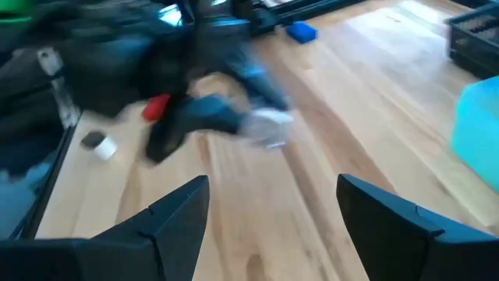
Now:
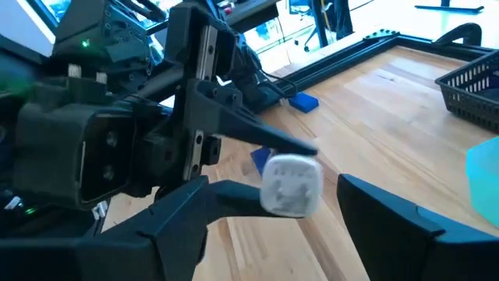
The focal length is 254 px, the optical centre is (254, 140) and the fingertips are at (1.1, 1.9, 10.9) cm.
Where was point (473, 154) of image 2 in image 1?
[470, 92]
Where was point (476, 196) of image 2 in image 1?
[459, 135]
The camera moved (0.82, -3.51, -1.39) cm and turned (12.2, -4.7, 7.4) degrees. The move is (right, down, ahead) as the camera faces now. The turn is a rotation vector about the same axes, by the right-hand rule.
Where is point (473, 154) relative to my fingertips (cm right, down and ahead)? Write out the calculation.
Same point in image 1: (470, 92)
Lens distortion: small
Corrected for the turn = (470, 92) rotated by (-12.2, 4.7, -7.4) degrees = (496, 115)
Parallax in y = 115 − 154 = -39 px
Pixels from centre = 115 − 140 = -25 px
Depth = (focal length × move down − pixels from centre × move ahead) ÷ parallax = (254 × (-3.51) − (-25) × (-1.39)) ÷ (-39) = (-891.54 − 34.75) ÷ (-39) = -926.29 ÷ (-39) = 23.8 cm
Right of the camera ≈ 20.8 cm
Down from the camera ≈ 1.3 cm
From the fingertips = (right, down, depth) − fingertips = (20.8, 1.3, 23.8) − (1.1, 1.9, 10.9) = (19.7, -0.6, 12.9) cm
Would closing now pinch that exact spot? no
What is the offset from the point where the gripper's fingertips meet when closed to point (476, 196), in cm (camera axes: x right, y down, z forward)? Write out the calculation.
Same point in image 1: (459, 135)
Lens distortion: small
Corrected for the turn = (459, 135) rotated by (-12.2, 4.7, -7.4) degrees = (499, 161)
Parallax in y = 161 − 196 = -35 px
Pixels from centre = 161 − 140 = 21 px
Depth = (focal length × move down − pixels from centre × move ahead) ÷ parallax = (254 × (-3.51) − 21 × (-1.39)) ÷ (-35) = (-891.54 − (-29.19)) ÷ (-35) = -862.35 ÷ (-35) = 24.6 cm
Right of the camera ≈ 21.8 cm
Down from the camera ≈ 5.5 cm
From the fingertips = (right, down, depth) − fingertips = (21.8, 5.5, 24.6) − (1.1, 1.9, 10.9) = (20.7, 3.6, 13.7) cm
Would closing now pinch that exact spot? no
